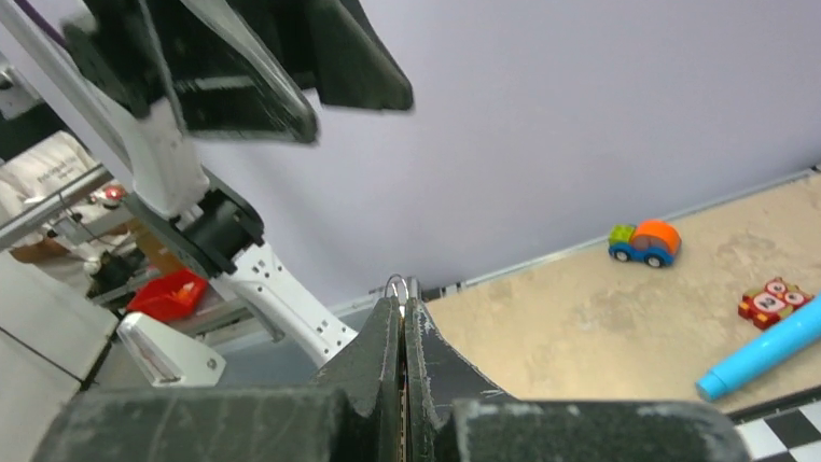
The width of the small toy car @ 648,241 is 6.1cm.
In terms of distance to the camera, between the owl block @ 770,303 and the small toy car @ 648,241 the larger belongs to the small toy car.
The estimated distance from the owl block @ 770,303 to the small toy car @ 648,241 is 17.2cm.
